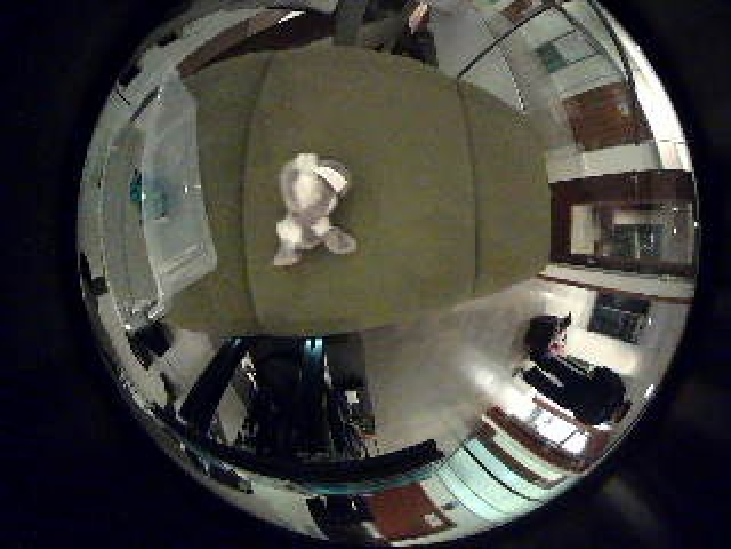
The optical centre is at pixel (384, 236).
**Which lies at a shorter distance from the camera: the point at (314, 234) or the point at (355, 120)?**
the point at (314, 234)

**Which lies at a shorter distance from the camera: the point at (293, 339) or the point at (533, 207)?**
the point at (293, 339)

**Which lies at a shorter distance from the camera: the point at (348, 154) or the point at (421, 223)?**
the point at (348, 154)

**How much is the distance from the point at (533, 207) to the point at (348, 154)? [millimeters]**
710 millimetres

